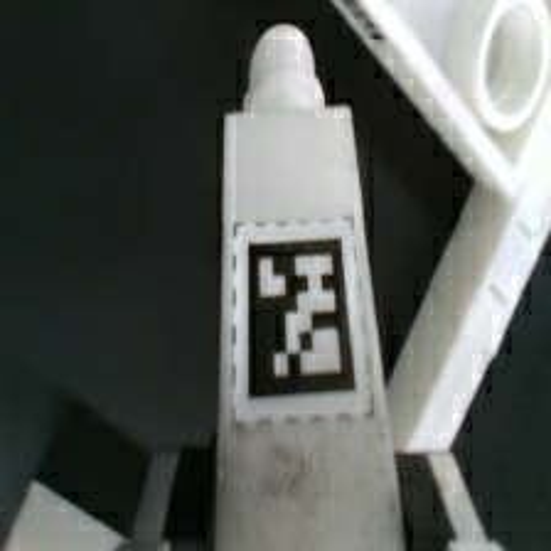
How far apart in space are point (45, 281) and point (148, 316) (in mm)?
47

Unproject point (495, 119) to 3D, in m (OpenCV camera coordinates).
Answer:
(0.094, -0.037, 0.169)

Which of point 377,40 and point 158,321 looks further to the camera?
point 158,321

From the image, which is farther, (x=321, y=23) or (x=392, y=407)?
(x=392, y=407)

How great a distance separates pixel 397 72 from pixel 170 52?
4.00 inches

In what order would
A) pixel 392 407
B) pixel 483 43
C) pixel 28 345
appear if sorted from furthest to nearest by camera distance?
pixel 392 407 > pixel 28 345 > pixel 483 43

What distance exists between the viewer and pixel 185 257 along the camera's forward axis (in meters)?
0.189

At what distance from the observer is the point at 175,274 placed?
19.0 cm

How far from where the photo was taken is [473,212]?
0.198 meters

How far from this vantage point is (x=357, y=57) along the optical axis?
0.600 feet

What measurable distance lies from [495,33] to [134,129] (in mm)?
164

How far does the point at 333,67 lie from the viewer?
18.2 centimetres

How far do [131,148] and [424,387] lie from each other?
15.4 cm

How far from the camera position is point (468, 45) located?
171 millimetres

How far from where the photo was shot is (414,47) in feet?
0.514

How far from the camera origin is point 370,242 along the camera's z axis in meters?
0.202

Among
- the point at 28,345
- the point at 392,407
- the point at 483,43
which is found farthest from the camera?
the point at 392,407

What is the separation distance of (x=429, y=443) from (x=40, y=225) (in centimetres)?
19.3

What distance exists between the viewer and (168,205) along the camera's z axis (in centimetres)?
18.3

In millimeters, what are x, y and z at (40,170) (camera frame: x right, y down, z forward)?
(-106, -25, 173)

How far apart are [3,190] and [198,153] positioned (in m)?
0.085

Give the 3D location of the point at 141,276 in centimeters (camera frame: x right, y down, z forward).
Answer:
(-6.7, 0.2, 18.8)
